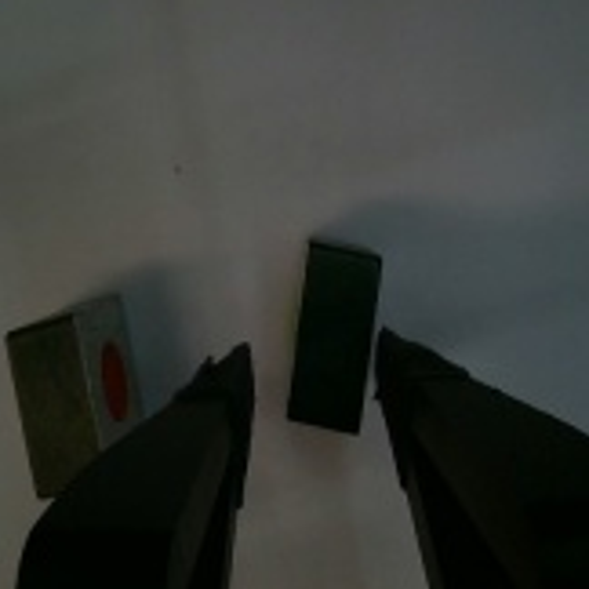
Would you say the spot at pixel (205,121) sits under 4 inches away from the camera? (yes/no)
no
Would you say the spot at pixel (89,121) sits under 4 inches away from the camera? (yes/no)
no
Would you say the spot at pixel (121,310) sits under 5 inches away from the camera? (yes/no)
no
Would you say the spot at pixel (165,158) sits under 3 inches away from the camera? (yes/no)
no
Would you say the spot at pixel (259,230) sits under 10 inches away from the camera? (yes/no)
yes
